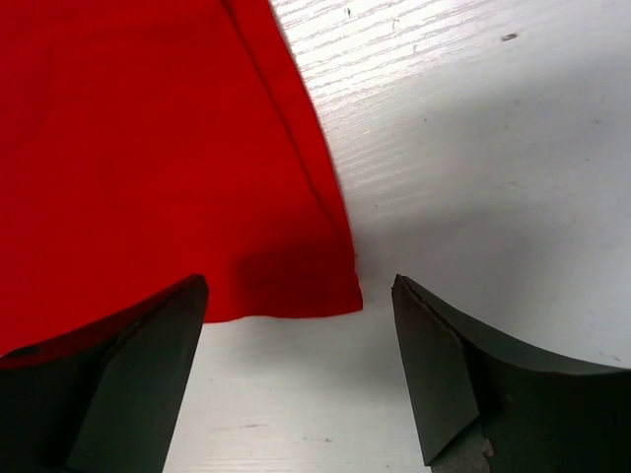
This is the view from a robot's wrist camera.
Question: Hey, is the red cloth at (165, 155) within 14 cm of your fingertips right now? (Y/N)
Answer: Y.

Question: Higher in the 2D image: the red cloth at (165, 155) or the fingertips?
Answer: The red cloth at (165, 155).

